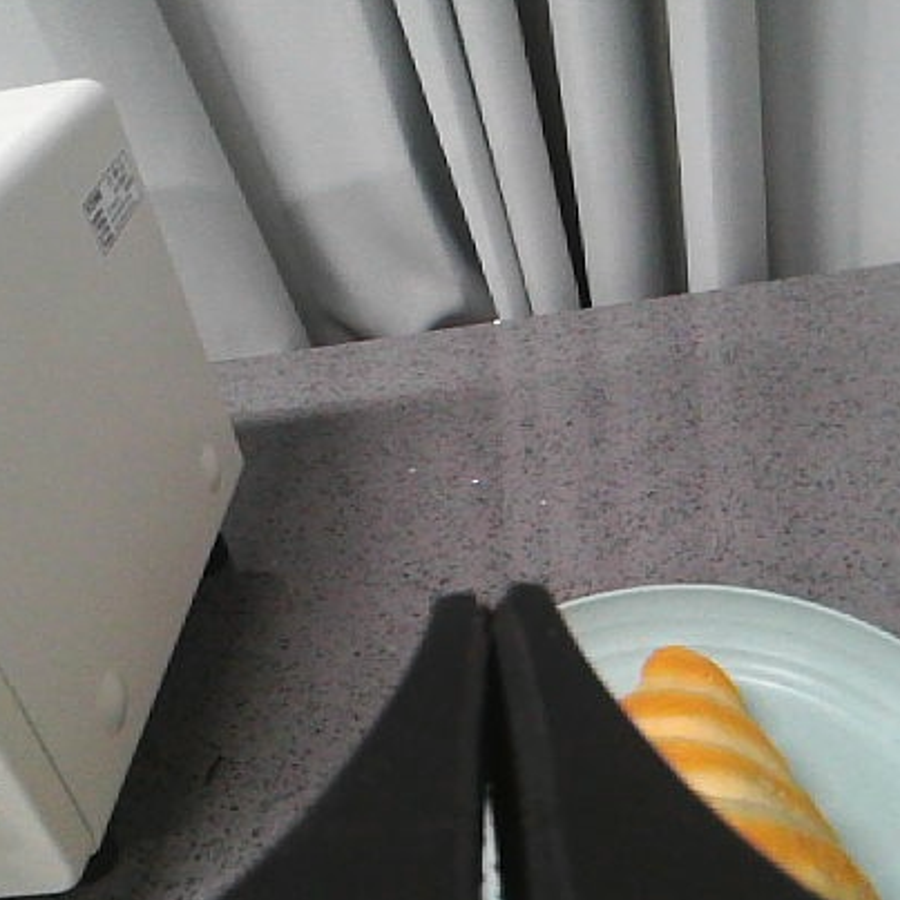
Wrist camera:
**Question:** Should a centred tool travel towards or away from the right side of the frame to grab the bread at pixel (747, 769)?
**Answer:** towards

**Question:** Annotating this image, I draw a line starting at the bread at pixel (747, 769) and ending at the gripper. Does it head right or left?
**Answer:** left

